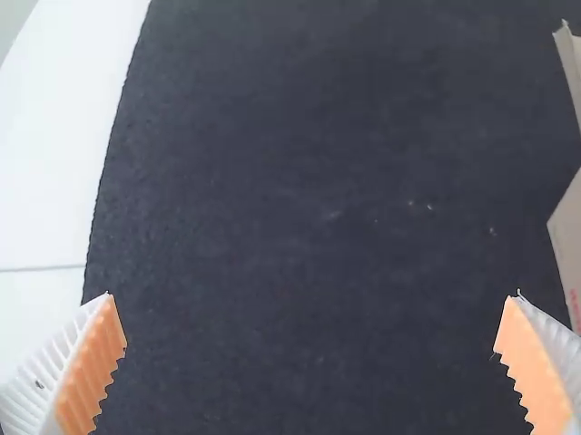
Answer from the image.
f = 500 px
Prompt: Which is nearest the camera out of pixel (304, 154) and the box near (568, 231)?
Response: The box near (568, 231)

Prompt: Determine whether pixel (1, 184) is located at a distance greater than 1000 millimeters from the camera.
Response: No

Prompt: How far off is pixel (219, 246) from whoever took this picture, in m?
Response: 0.410 meters

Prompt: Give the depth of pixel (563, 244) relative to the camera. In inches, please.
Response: 14.9 inches

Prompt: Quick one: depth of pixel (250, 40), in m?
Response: 0.548 meters

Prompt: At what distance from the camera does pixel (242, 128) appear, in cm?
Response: 47.6 centimeters

